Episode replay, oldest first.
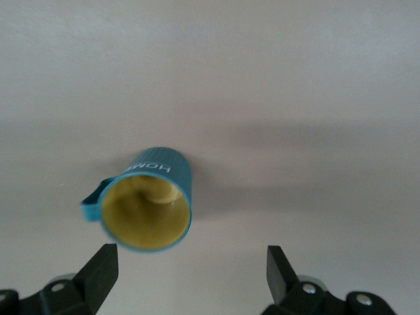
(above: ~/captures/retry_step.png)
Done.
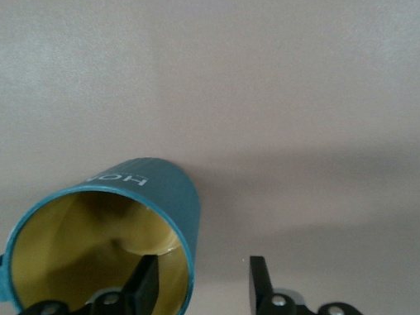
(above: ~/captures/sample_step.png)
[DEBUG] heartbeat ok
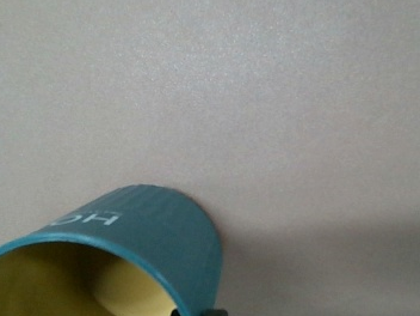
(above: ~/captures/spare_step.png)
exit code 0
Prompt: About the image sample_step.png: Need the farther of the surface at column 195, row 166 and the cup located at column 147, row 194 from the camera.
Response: The surface at column 195, row 166, I'd say.

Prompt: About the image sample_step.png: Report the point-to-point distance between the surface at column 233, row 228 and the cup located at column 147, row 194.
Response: It's about 103 mm.

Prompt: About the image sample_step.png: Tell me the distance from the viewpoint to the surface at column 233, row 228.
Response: Somewhere near 231 mm.

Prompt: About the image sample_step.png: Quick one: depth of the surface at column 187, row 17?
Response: Approximately 211 mm.

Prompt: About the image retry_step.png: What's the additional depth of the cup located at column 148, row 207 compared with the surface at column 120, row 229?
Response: The cup located at column 148, row 207 is 60 mm farther back.

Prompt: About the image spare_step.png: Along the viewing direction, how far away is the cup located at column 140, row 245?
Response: 151 mm from the camera.

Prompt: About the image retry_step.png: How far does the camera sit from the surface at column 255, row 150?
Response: I'd estimate 309 mm.

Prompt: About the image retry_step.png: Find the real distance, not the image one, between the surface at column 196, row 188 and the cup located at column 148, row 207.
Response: About 63 mm, straight-line.

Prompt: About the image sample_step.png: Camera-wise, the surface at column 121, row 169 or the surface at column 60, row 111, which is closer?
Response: The surface at column 121, row 169, I think.

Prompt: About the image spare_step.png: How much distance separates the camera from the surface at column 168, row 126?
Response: Approximately 234 mm.

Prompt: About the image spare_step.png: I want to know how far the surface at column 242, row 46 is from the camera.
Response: Maybe 224 mm.

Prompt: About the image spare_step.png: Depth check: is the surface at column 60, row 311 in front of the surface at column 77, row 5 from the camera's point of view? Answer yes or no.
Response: yes

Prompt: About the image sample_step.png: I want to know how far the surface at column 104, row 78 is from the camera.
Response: The camera is 219 mm from the surface at column 104, row 78.

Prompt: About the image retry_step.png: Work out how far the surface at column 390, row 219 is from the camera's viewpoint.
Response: I'd estimate 346 mm.

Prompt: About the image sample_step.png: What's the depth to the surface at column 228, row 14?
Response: The camera is 209 mm from the surface at column 228, row 14.

